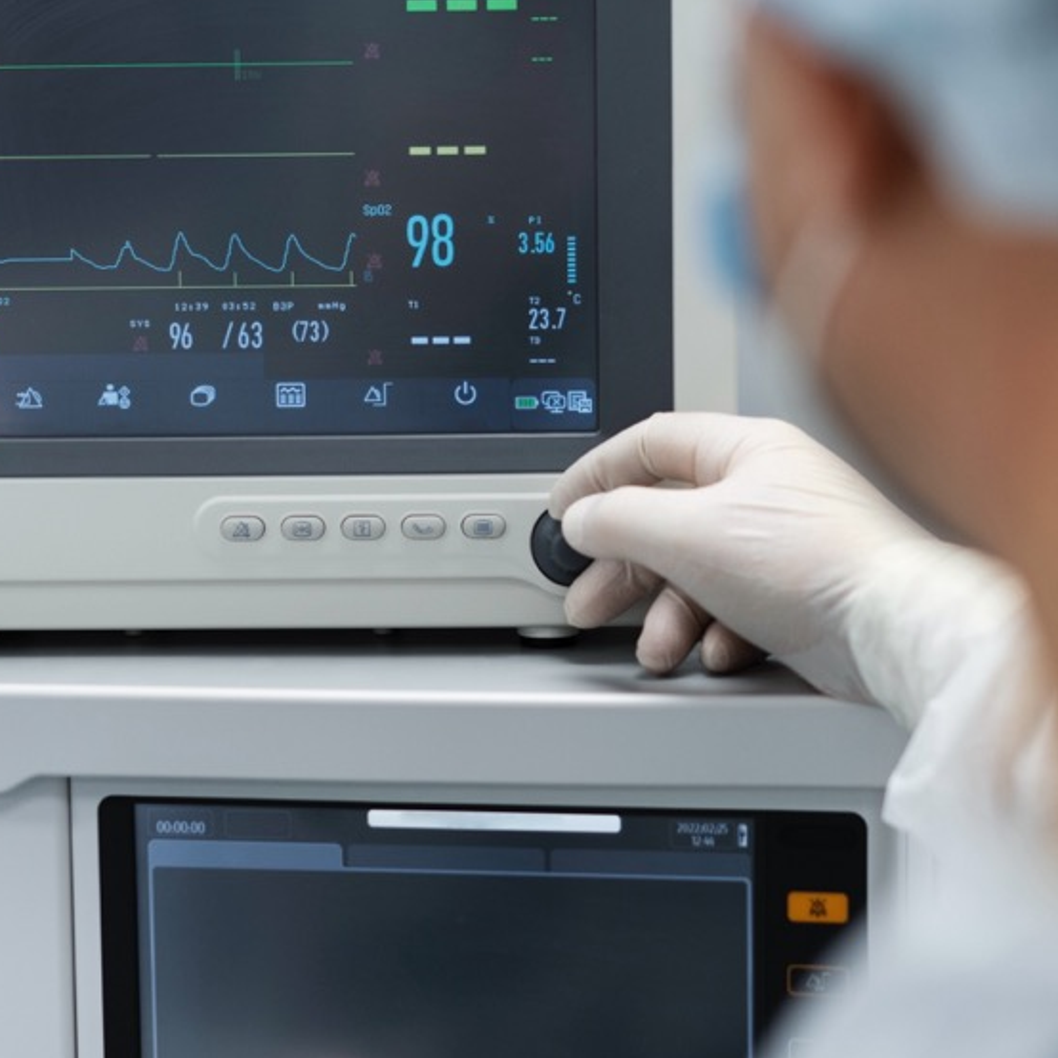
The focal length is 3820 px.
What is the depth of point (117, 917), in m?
1.286
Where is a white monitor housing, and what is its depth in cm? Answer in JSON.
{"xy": [201, 203], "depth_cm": 129.6}
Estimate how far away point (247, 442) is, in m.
1.301
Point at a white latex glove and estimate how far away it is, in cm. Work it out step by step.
Position in the image: (770, 558)
Edge pixels: (554, 489), (1001, 629)
Size in pixels = sqrt((1001 - 554)^2 + (629 - 489)^2) = 468 px
True size ≈ 15.4 cm
Distance = focal length * true size / size in pixels = 3820 * 15.4 / 468 = 125.7 cm
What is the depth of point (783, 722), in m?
1.237
